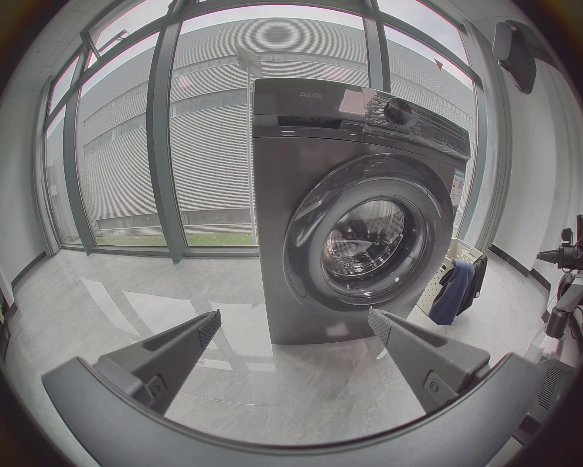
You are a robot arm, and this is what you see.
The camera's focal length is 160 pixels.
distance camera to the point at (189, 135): 0.850 m.
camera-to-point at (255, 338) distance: 0.599 m.
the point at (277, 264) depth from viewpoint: 0.386 m.
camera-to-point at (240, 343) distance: 0.569 m.
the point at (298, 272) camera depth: 0.361 m.
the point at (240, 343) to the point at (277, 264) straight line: 0.466 m.
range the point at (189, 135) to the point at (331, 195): 1.111 m.
